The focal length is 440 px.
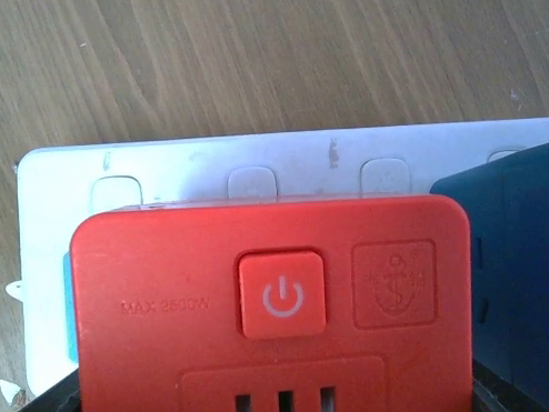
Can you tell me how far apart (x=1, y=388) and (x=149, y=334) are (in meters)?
0.13

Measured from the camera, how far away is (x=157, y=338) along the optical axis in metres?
0.07

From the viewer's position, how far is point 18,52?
0.17 meters

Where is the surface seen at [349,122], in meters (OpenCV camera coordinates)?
(0.029, -0.032, 0.170)

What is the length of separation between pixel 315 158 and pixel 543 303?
7.4 centimetres

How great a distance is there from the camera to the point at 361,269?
68 millimetres

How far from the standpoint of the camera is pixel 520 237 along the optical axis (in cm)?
9.0

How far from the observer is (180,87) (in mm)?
168

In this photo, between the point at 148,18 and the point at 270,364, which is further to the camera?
the point at 148,18

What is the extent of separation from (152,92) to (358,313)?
131 millimetres

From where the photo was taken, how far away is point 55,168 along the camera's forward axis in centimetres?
13.2

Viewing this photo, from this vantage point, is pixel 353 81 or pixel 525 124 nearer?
pixel 525 124

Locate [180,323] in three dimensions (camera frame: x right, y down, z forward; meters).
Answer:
(-0.014, 0.018, 0.066)

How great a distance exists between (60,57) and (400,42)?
13.2cm

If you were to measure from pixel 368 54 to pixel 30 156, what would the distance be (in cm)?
12.6

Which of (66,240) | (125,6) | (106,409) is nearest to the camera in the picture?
(106,409)

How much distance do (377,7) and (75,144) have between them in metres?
0.13

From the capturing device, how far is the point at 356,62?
172 millimetres

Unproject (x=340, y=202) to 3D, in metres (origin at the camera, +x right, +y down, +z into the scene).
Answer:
(0.010, 0.000, 0.069)

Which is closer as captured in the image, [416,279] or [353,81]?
[416,279]

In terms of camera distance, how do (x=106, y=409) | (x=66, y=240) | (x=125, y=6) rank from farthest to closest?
(x=125, y=6) → (x=66, y=240) → (x=106, y=409)

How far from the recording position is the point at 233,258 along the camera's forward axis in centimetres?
6.7

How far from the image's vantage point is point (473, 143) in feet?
0.45
